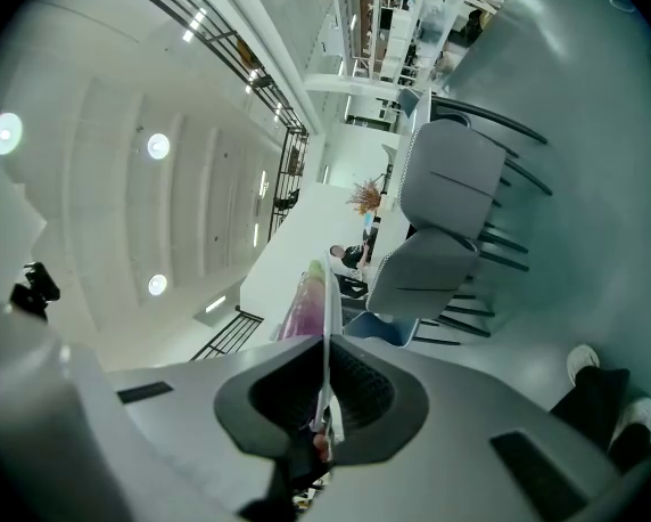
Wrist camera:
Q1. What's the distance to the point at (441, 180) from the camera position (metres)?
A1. In this image, the depth of the point at (441, 180) is roughly 0.480 metres.

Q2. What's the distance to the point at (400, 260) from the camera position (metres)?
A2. In this image, the depth of the point at (400, 260) is roughly 0.575 metres.

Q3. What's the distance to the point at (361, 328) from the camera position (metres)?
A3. In this image, the depth of the point at (361, 328) is roughly 1.247 metres.

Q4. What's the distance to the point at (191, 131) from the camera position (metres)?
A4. In this image, the depth of the point at (191, 131) is roughly 3.724 metres.

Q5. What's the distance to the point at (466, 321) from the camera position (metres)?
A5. In this image, the depth of the point at (466, 321) is roughly 1.041 metres.

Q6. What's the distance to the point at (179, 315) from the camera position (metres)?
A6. In this image, the depth of the point at (179, 315) is roughly 4.310 metres.

